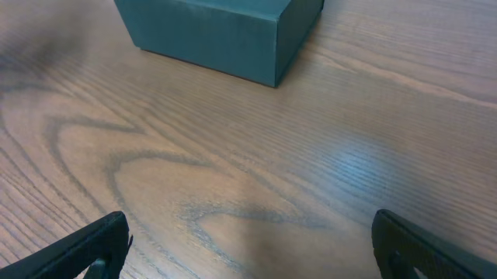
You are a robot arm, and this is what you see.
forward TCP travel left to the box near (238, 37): 19.1 centimeters
